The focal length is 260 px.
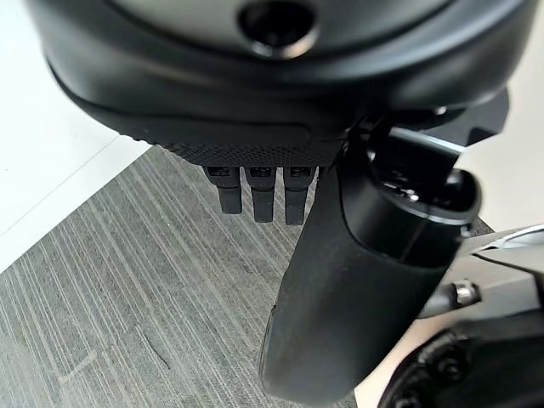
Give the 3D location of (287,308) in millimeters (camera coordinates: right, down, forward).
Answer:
(1, 31, 83)

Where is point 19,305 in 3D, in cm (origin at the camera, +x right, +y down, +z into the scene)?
(-76.1, 26.5, 71.8)

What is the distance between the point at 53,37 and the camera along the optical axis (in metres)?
0.04

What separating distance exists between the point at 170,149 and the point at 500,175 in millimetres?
491

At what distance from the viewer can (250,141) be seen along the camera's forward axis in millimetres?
67

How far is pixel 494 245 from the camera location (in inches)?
4.58

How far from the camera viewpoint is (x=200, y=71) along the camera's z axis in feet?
0.15

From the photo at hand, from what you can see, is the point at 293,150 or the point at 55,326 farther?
the point at 55,326

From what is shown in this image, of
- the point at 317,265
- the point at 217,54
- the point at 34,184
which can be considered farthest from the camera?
the point at 34,184

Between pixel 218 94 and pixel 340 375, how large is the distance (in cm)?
8.6

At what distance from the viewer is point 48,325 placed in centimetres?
68.6

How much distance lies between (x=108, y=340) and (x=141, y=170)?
0.45 meters

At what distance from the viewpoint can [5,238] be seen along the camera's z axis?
663 millimetres

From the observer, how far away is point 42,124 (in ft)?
1.69

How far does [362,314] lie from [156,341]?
27.57 inches

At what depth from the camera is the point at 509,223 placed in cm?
44.8

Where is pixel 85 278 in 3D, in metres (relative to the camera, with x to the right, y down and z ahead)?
(-0.538, 0.176, 0.690)

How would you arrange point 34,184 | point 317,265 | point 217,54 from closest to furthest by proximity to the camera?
point 217,54 → point 317,265 → point 34,184

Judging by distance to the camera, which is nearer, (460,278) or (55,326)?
(460,278)

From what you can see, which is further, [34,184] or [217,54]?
[34,184]

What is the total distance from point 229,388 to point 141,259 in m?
0.38

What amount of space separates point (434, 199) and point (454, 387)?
55mm

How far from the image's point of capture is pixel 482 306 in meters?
0.08
